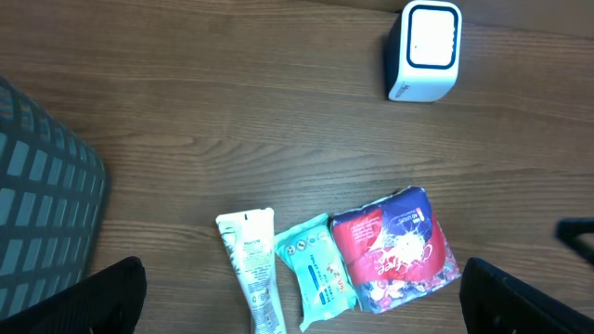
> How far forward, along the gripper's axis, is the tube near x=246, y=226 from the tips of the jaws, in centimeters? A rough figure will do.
approx. 24 cm
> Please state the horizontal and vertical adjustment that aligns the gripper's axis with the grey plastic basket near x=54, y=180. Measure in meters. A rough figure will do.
0.22 m left, then 0.06 m down
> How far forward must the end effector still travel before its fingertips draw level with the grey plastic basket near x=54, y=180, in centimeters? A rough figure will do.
approx. 16 cm
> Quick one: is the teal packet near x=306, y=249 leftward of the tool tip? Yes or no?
no
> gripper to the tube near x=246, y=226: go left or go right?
left
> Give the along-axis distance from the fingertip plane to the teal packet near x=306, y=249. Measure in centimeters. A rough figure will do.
approx. 23 cm
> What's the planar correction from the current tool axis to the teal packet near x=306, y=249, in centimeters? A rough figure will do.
1 cm right, then 19 cm down
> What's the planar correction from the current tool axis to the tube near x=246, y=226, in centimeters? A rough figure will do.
7 cm left, then 17 cm down
